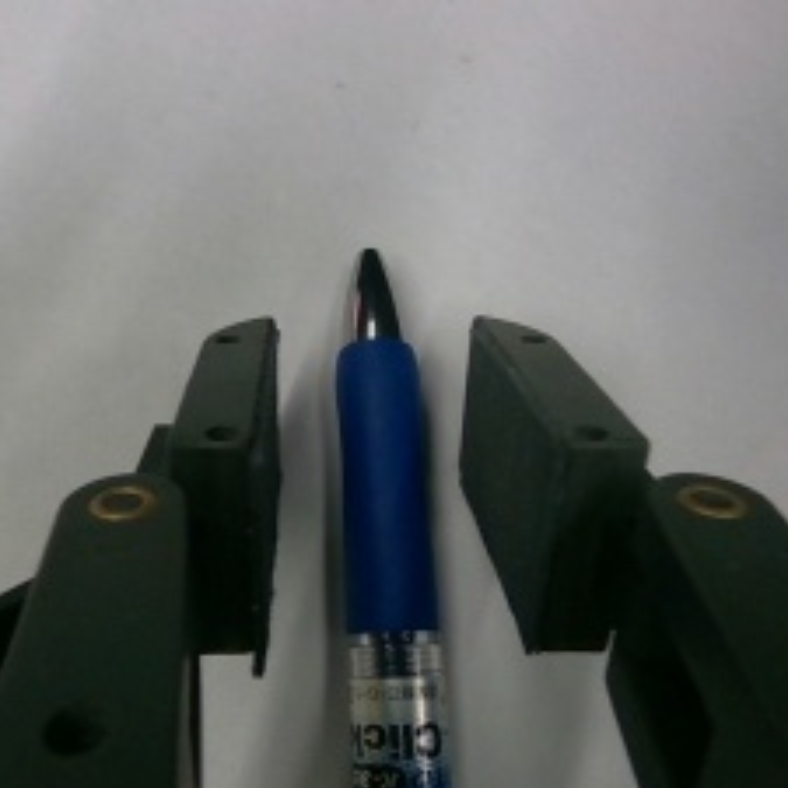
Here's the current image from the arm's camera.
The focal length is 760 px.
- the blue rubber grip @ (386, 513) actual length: 1.5 in
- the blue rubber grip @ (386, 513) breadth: 0.4 in
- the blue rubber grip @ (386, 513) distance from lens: 3.8 in
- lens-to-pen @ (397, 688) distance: 3.5 in
